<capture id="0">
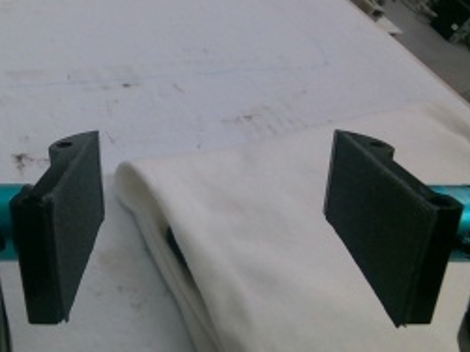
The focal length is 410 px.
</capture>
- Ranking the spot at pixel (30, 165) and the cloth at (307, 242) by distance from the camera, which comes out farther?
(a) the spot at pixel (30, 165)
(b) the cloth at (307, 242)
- b
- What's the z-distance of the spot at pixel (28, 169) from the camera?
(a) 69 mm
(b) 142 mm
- b
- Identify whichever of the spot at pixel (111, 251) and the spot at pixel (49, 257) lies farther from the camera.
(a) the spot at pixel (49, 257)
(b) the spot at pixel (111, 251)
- b
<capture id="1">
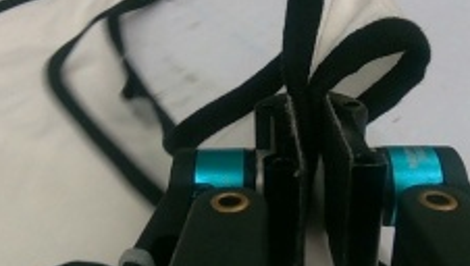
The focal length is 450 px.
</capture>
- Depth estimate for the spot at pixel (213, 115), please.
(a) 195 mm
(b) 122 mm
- a
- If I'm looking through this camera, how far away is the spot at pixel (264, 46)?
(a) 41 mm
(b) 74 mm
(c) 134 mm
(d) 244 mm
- d
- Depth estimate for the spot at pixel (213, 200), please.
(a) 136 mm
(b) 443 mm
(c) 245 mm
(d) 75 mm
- d
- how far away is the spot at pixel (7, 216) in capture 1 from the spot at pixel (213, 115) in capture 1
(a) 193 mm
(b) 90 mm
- b
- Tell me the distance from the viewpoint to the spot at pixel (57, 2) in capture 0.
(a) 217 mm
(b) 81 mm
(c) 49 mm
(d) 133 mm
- a
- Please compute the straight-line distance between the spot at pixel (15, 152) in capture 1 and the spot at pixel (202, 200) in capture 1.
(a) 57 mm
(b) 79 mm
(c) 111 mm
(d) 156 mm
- d
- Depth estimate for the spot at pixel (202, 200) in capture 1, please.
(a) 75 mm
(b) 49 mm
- a
